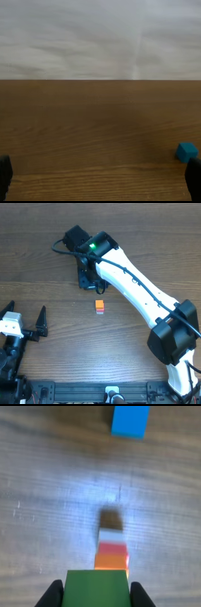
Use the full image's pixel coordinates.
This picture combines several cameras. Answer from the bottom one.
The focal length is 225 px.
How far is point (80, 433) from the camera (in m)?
0.20
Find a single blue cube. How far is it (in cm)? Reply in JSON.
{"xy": [129, 418], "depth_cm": 17.3}
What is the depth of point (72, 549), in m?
0.24
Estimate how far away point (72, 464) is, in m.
0.21
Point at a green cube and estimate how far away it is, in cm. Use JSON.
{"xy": [95, 604], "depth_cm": 7.8}
